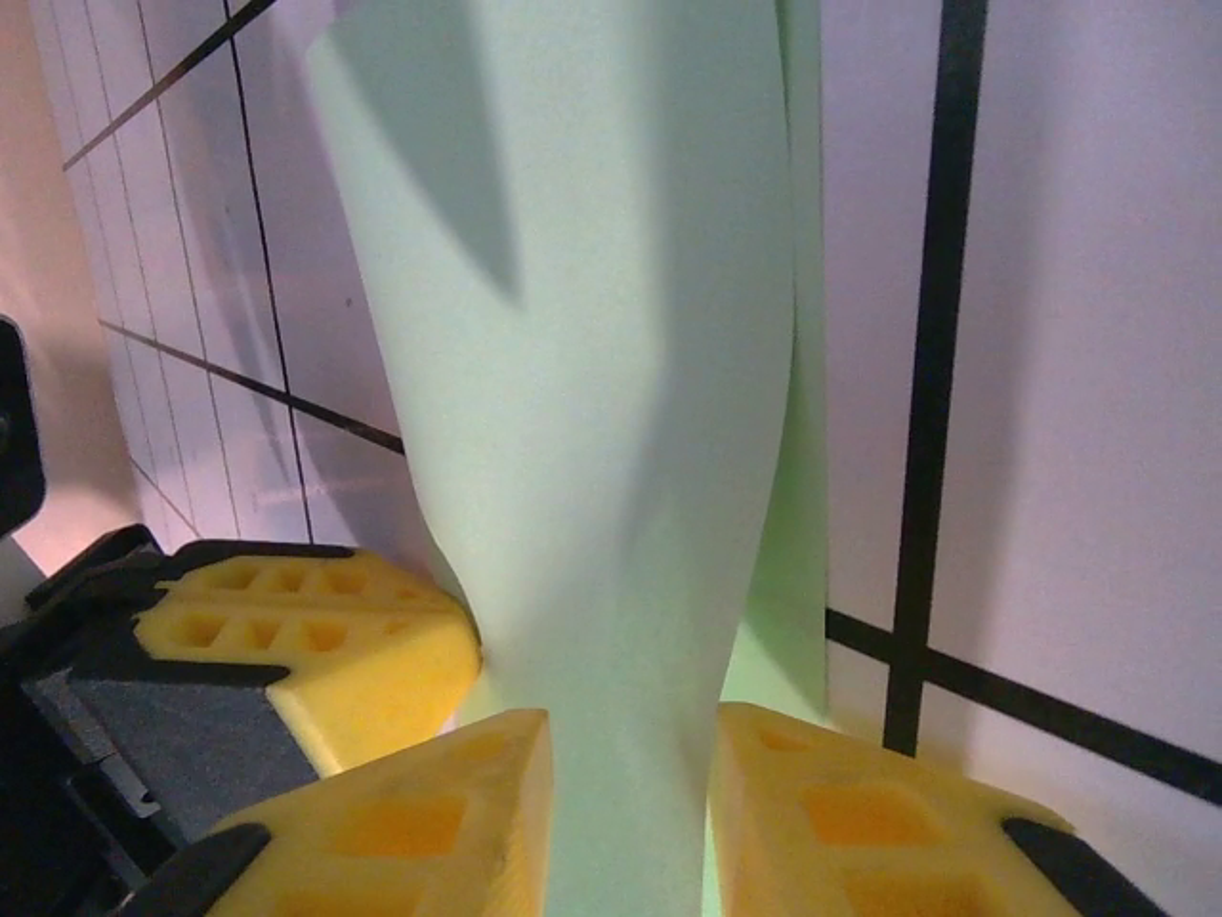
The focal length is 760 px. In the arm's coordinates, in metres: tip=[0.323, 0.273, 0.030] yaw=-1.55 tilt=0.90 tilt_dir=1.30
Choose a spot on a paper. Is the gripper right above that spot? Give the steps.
Paper: pixel (562, 170)
Spot straight below the gripper: (723, 695)
Gap right in the image: about -0.028 m
Gap up in the image: about 0.072 m
Image right, in the arm's axes = (cos(yaw), sin(yaw)) = (cos(-1.55), sin(-1.55)) = (0.021, -1.000)
Image up, in the arm's axes = (-sin(yaw), cos(yaw)) = (1.000, 0.021)
Move = gap right * image right + gap up * image up = -0.028 * (0.021, -1.000) + 0.072 * (1.000, 0.021) = (0.071, 0.030) m
New position = tip + move = (0.323, 0.273) + (0.071, 0.030) = (0.394, 0.303) m
Distance to move = sqrt(0.071^2 + 0.030^2) = 0.077 m
Lined up (within 0.02 m)? 0.077 >= 0.02, so no
